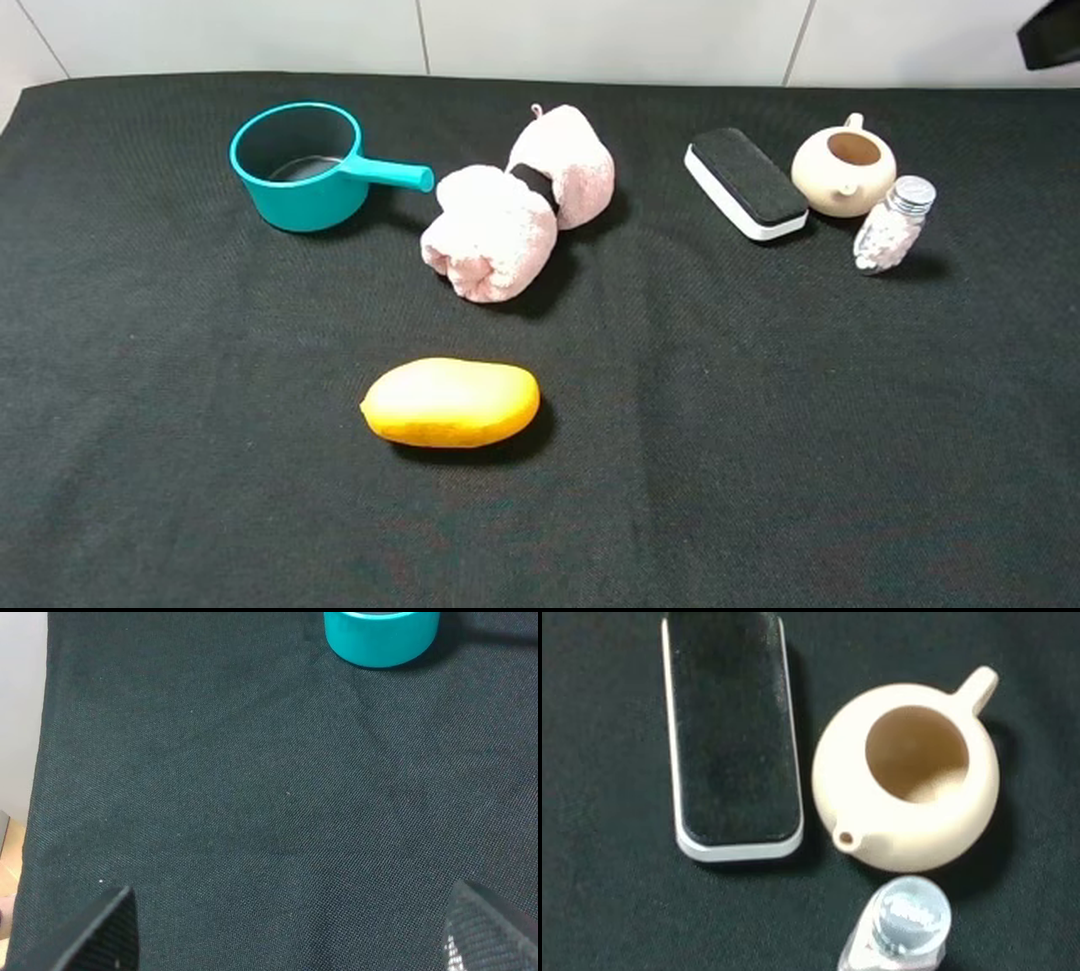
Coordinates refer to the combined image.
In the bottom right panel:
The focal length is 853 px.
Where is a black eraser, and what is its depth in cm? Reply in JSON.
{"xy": [731, 729], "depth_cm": 40.6}
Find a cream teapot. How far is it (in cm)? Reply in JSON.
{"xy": [909, 775], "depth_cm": 40.4}
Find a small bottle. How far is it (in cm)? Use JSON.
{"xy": [899, 930], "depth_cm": 33.6}
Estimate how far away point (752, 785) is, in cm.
40.0
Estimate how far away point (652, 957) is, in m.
0.397
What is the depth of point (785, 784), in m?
0.403
